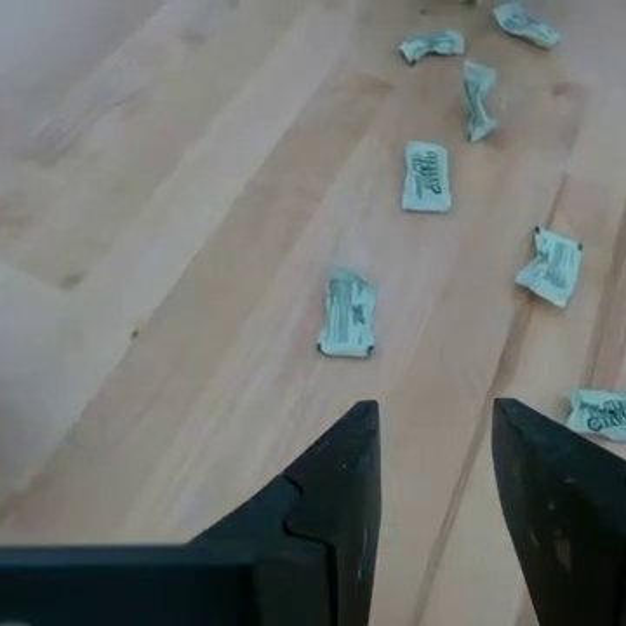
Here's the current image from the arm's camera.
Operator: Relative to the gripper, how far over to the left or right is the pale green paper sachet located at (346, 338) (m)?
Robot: 0.029m to the left
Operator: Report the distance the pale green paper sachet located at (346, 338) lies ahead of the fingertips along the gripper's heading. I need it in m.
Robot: about 0.195m
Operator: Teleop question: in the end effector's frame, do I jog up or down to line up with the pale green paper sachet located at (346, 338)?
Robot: down
